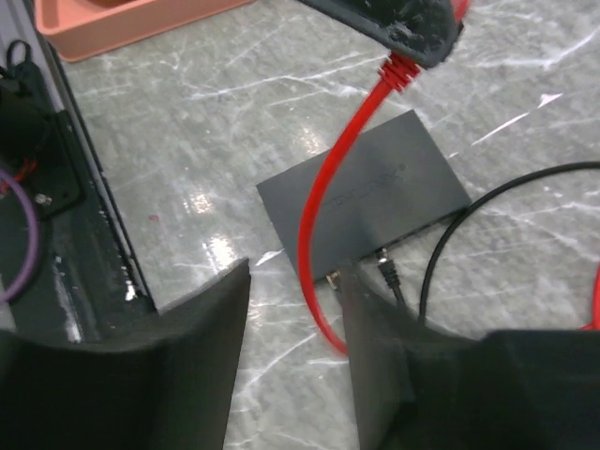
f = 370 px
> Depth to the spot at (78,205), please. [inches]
about 14.8 inches
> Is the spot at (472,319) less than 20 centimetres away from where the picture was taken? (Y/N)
N
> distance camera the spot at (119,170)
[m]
about 0.385 metres
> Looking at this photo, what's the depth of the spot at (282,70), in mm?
about 390 millimetres
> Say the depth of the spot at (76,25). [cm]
about 39.4 centimetres
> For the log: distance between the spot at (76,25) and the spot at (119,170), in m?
about 0.166 metres
